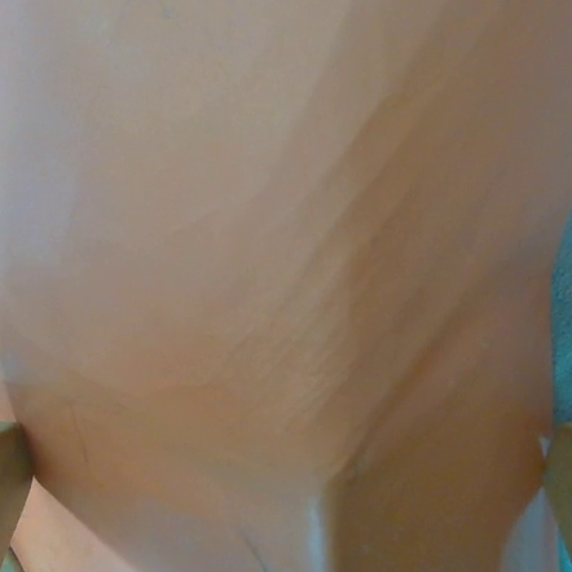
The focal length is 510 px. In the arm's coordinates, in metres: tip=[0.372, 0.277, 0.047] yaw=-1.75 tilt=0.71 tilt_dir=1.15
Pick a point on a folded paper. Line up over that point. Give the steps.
Folded paper: pixel (263, 214)
Where the gripper would land: (287, 446)
Offset right in the image ≈ 0.023 m (measured in the arm's xy plane; from this camera angle, the point appears left of the landing spot)
Offset up in the image ≈ 0.052 m
Image right, in the arm's axes = (cos(yaw), sin(yaw)) = (cos(-1.75), sin(-1.75)) = (-0.178, -0.984)
Image up, in the arm's axes = (-sin(yaw), cos(yaw)) = (0.984, -0.178)
Move = offset right * image right + offset up * image up = 0.023 * (-0.178, -0.984) + 0.052 * (0.984, -0.178) = (0.047, -0.032) m
Target = tip + move = (0.372, 0.277) + (0.047, -0.032) = (0.419, 0.245) m
Distance to move = sqrt(0.047^2 + (-0.032)^2) = 0.057 m
Lined up already (within 0.02 m)? 0.057 >= 0.02, so no
